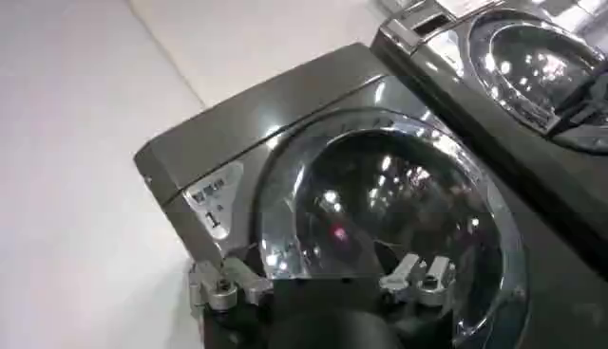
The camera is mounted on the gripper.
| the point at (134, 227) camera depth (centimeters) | 121.8 |
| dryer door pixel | (399, 218) |
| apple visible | no |
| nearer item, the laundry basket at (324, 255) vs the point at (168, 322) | no laundry basket visible |
